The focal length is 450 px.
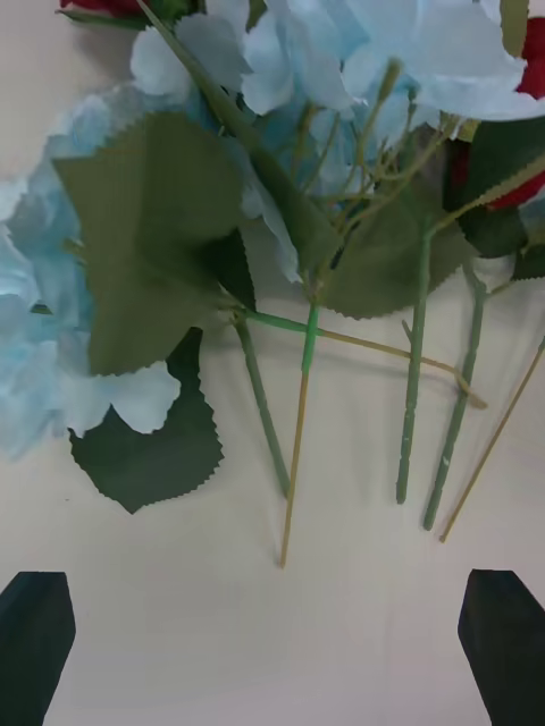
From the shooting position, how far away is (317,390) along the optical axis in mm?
269

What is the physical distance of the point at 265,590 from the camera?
0.280m

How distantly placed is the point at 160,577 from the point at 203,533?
35 mm

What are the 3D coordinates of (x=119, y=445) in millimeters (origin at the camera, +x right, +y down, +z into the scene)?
(-76, 41, 224)

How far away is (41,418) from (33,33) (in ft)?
0.563

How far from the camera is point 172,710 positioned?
27.2 cm

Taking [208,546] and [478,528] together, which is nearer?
[208,546]

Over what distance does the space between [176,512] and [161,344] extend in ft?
0.419

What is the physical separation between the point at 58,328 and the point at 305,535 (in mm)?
202

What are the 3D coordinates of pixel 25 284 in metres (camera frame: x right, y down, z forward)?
(-0.081, -0.026, 0.146)

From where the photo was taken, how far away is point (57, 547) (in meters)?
0.234

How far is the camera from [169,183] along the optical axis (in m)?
0.118

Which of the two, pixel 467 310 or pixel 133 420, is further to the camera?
pixel 467 310

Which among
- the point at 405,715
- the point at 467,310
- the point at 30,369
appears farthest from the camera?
the point at 405,715

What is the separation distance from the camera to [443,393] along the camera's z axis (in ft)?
0.985

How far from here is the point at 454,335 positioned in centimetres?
29.5

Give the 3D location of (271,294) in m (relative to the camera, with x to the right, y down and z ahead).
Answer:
(0.001, -0.039, 0.250)

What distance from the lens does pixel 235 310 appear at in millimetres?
224

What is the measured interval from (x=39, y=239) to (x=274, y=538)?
21.4cm

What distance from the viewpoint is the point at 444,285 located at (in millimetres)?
287

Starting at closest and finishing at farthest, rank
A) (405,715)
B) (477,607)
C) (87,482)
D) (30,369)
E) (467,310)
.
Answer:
(477,607) < (30,369) < (87,482) < (467,310) < (405,715)

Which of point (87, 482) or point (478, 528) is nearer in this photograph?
point (87, 482)

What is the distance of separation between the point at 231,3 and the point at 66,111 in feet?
0.324
